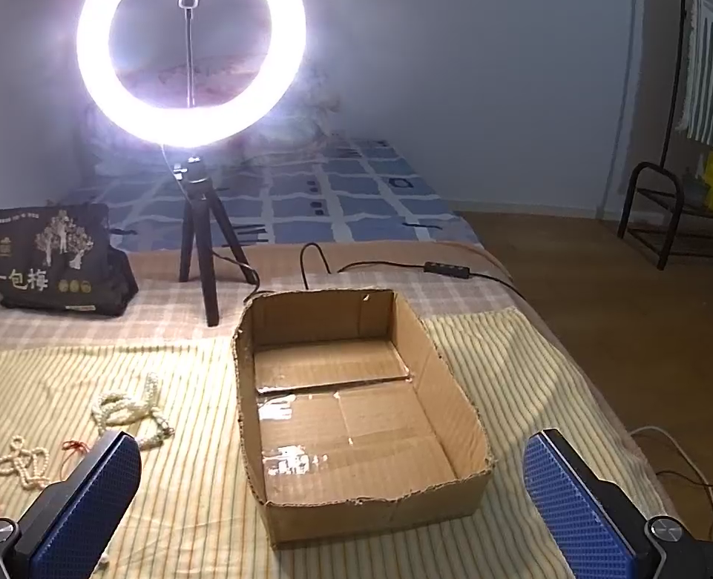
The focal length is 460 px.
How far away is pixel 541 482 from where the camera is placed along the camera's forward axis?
0.097 meters

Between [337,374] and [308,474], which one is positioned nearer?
[308,474]

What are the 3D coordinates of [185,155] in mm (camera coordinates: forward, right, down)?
(511, -206, -164)

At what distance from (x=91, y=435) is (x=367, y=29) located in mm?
1646

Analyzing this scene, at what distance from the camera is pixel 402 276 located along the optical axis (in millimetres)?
663

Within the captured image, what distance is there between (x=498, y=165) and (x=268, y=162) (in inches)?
42.16

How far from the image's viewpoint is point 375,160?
4.598 ft

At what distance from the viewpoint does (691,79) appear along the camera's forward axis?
1320 millimetres

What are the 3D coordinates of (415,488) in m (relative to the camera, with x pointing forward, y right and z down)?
(0.333, 0.047, 0.156)

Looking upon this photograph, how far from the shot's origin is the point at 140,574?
0.824ft

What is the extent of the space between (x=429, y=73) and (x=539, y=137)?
0.572 m

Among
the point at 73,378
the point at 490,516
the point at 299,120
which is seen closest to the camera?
the point at 490,516

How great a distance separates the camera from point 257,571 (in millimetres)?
268

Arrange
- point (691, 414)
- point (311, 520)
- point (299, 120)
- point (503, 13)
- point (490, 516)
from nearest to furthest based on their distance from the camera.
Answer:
point (311, 520) → point (490, 516) → point (691, 414) → point (299, 120) → point (503, 13)

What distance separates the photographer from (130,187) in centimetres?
107.4

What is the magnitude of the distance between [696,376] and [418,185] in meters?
0.951

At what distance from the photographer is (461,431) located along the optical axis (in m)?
0.352

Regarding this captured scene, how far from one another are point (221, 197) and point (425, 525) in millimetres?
884

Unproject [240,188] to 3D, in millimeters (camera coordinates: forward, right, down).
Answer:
(1067, -278, -246)

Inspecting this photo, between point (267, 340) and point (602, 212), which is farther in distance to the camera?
point (602, 212)

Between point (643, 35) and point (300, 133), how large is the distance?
5.659 feet

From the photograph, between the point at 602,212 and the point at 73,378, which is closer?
the point at 73,378

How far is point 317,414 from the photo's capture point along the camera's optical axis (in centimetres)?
40.9
